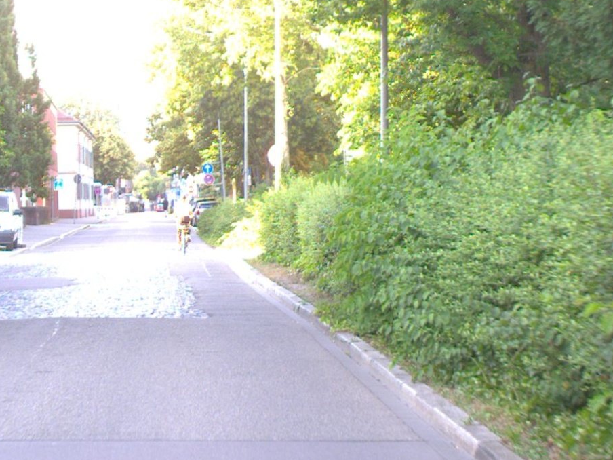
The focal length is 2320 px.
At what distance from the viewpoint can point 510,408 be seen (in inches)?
619

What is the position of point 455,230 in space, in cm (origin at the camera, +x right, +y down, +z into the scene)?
(116, 0, 1823)

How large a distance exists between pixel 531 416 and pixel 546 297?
0.76 m

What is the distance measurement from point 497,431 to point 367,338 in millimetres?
9317

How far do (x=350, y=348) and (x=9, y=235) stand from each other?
49.2 metres

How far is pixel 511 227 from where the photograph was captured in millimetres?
15519

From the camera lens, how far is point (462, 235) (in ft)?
57.8

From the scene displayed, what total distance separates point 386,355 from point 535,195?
645 centimetres

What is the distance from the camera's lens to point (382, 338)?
23796 millimetres

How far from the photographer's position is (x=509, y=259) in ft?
52.5

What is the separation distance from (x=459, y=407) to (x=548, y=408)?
2.15 meters

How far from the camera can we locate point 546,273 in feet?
48.0

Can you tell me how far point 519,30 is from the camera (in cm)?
4274

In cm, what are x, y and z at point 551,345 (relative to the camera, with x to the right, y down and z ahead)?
(143, 67, 1369)

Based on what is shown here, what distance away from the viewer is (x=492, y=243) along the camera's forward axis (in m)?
16.7

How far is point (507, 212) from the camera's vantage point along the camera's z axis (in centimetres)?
1631

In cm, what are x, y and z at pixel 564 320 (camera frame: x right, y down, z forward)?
(158, 55, 1432)
